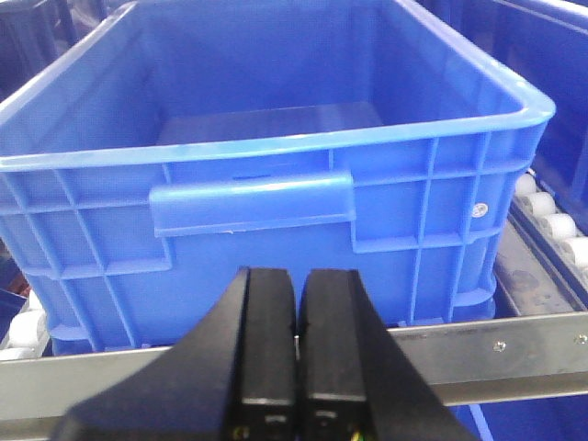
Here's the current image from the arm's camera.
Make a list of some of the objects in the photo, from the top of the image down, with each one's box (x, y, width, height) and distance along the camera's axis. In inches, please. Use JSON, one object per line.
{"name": "blue plastic bin", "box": [0, 0, 554, 353], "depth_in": 11.5}
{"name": "blue plastic bin", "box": [425, 0, 163, 233], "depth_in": 16.7}

